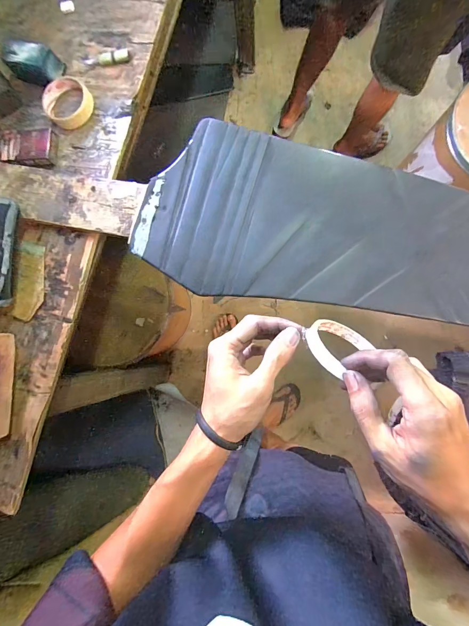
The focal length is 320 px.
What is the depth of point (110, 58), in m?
0.568
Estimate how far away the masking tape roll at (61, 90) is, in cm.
57.0
